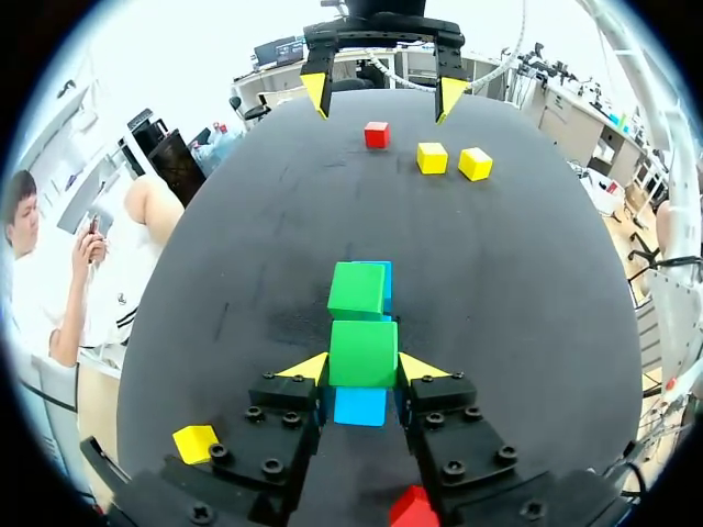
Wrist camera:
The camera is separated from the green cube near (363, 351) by 9.9 centimetres.
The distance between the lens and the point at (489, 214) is 22.5 centimetres.
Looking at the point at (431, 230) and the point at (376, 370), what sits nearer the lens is the point at (376, 370).
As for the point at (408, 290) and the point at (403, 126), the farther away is the point at (403, 126).
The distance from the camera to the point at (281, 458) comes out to 4.2 centimetres.
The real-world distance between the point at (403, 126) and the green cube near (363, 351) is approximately 38.1 centimetres.
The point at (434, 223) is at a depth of 22.5 centimetres.
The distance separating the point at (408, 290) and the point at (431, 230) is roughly 7.1 centimetres.
